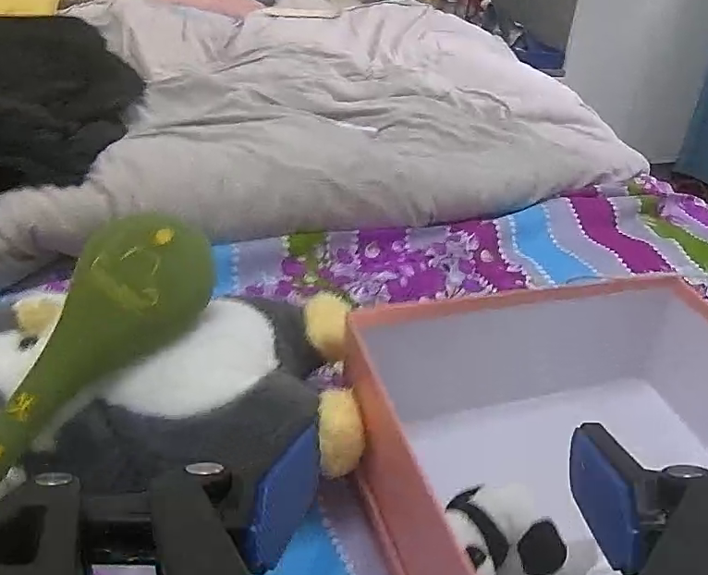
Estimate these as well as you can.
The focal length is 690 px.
Q1. Estimate depth: the grey duvet near x=356, y=102. Round it. Spell it out.
A1. one hundred centimetres

Q2. Relative to the camera, is the spot at pixel x=235, y=284 nearer than the orange box near x=397, y=436?
A2. no

Q3. Is the green long-handled plush near x=143, y=268 located more distant from the camera compared to the striped bedsheet near x=541, y=240?
A3. no

Q4. Estimate the camera's range to the spot at pixel x=7, y=544. Round it. Spell it out.
A4. eight centimetres

